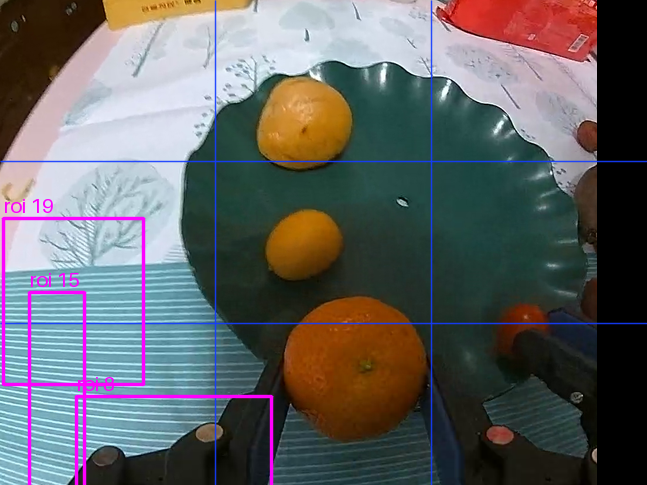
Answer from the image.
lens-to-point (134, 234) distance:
19.8 centimetres
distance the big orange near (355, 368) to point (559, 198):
20.1 centimetres
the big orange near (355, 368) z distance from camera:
9.2 centimetres
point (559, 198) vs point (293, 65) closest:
point (559, 198)
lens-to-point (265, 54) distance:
30.1 centimetres
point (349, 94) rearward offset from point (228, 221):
5.9 centimetres
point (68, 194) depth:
21.5 centimetres
